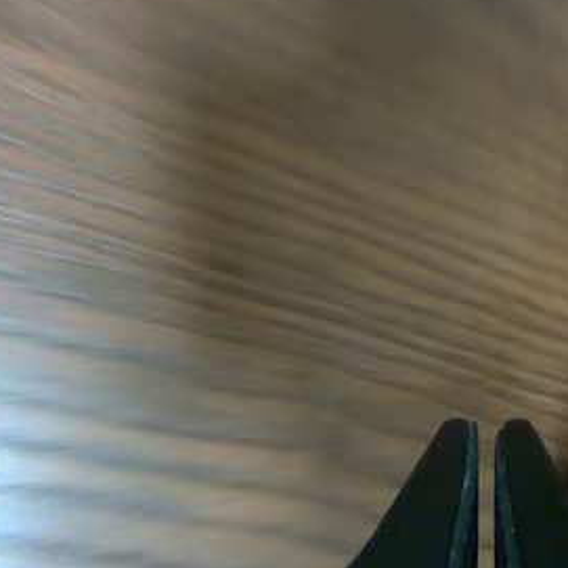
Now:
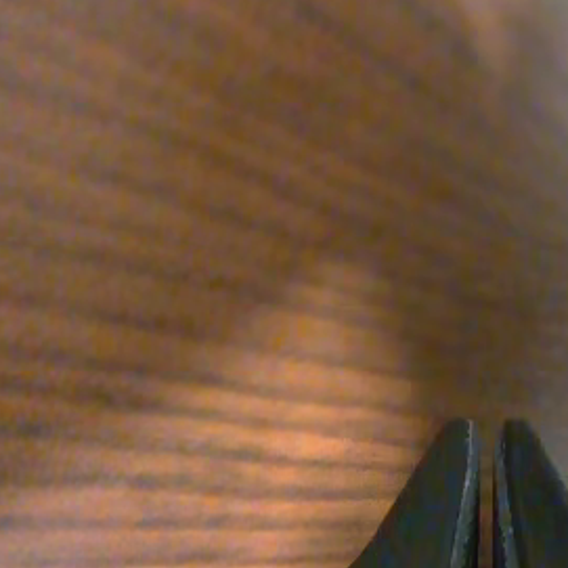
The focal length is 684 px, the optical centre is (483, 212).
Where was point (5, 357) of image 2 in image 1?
[408, 219]
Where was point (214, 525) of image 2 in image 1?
[504, 341]
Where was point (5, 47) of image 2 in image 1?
[412, 59]
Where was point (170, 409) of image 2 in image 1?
[482, 264]
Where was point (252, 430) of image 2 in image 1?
[525, 287]
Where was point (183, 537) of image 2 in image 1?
[487, 343]
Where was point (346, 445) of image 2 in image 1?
out of view
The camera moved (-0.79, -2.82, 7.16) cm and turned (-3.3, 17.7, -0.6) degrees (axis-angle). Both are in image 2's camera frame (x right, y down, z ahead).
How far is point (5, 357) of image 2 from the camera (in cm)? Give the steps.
Same point in image 1: (408, 219)
Lens distortion: too large to triangulate
Estimated depth ≈ 9.0 cm
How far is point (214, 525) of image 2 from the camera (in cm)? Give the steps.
Same point in image 1: (504, 341)
Lens distortion: small
Corrected for the turn = (504, 341) rotated by (3.3, -17.7, 0.6) degrees = (287, 304)
Disparity in y = 304 - 525 = -221 px
Pixels from centre = 304 - 212 = 92 px
Depth = (focal length × move down - pixels from centre × move ahead) / disparity = (684 × (-2.82) - 92 × 7.16) / (-221) = (-1928.88 - 658.72) / (-221) = -2587.6 / (-221) = 11.7 cm
